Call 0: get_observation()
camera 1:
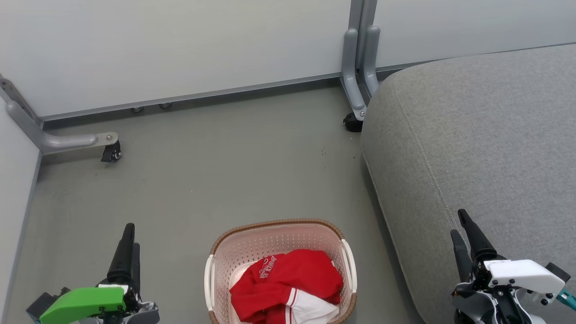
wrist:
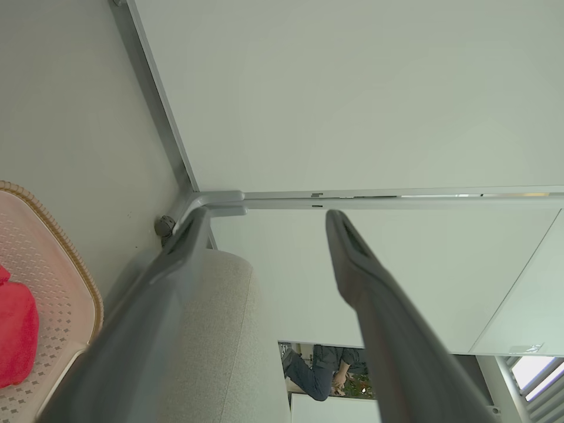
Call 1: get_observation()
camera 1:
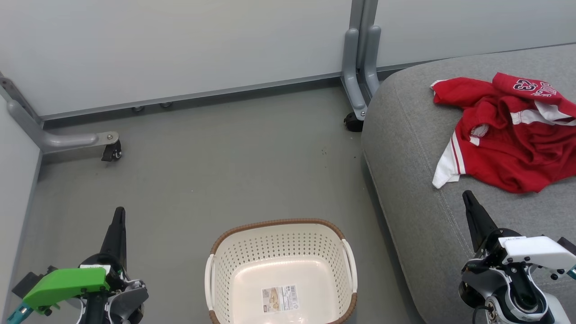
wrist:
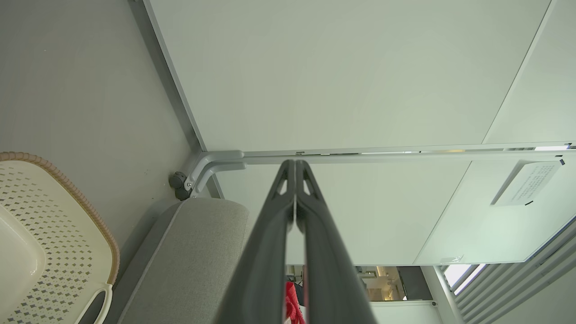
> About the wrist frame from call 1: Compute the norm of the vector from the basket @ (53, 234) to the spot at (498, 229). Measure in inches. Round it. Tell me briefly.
It comes to 74 in.
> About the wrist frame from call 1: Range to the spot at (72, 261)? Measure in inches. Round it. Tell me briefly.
Roughly 16 in from the viewpoint.
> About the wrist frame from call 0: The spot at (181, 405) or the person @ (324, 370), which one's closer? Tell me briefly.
The spot at (181, 405) is nearer the lens.
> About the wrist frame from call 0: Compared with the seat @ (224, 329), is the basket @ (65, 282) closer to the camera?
yes
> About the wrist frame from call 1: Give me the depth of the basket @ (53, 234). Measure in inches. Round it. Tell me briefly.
The depth is 15 in.
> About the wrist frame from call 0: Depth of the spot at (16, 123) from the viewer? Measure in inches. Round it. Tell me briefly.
About 17 in from the camera.
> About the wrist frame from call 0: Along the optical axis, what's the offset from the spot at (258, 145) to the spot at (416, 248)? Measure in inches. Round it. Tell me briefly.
Estimated 9 in.
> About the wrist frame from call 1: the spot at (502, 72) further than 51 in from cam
no
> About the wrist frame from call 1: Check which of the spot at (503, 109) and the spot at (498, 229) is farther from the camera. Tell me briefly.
The more distant is the spot at (498, 229).
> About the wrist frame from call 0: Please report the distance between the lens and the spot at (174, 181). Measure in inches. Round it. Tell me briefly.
It's 38 in away.
